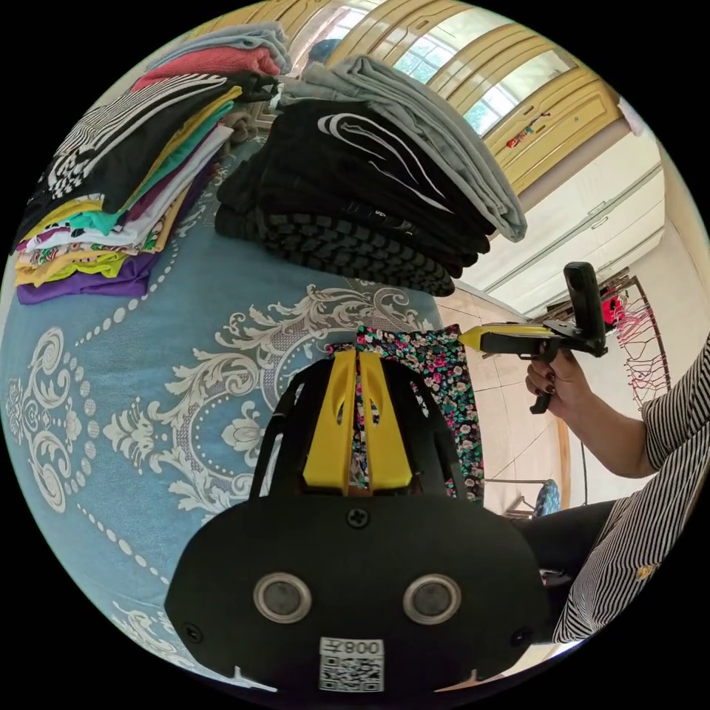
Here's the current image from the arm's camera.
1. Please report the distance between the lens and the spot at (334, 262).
0.285 m
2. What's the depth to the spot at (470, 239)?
0.287 m
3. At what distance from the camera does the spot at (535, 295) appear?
1.824 m
